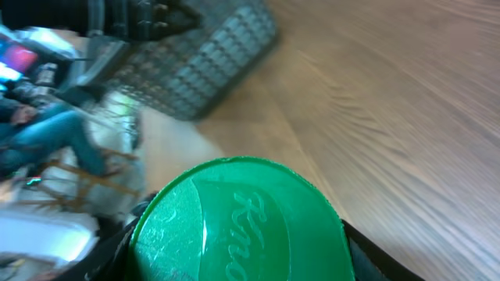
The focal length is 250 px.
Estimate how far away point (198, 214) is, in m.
0.07
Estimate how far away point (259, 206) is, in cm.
7.2
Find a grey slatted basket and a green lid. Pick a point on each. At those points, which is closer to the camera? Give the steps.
Grey slatted basket: pixel (181, 71), depth ≈ 54.6 cm
Green lid: pixel (240, 222), depth ≈ 7.1 cm
Comparison: 7.1 < 54.6
Closer to the camera: green lid
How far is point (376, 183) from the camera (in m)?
0.37
